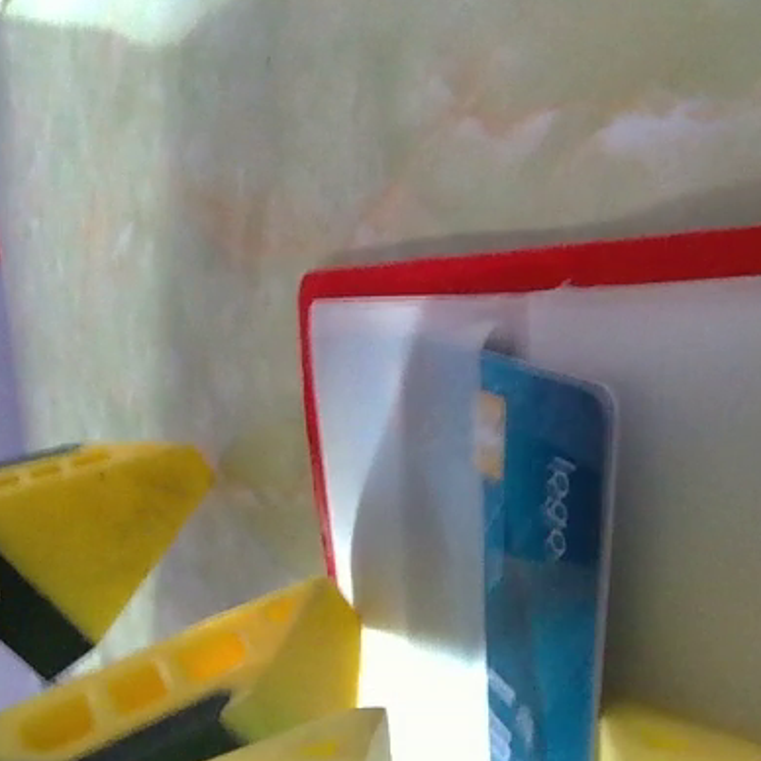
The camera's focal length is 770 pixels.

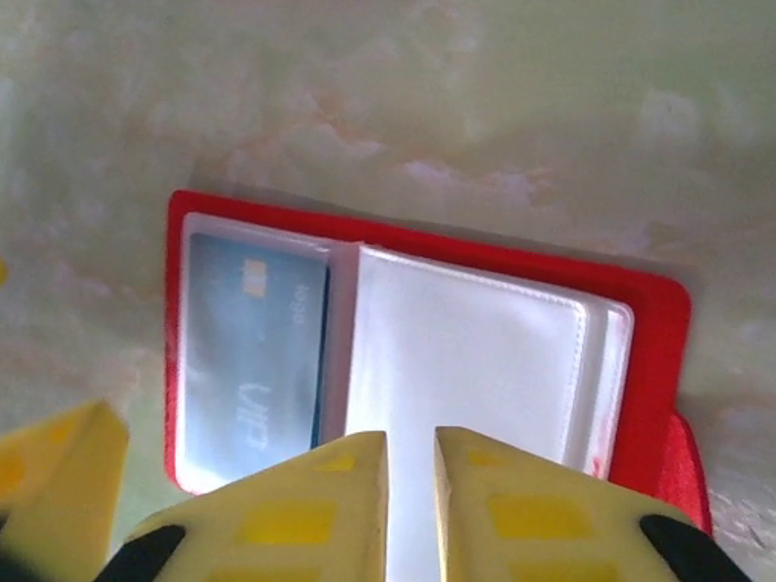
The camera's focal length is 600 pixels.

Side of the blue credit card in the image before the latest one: right.
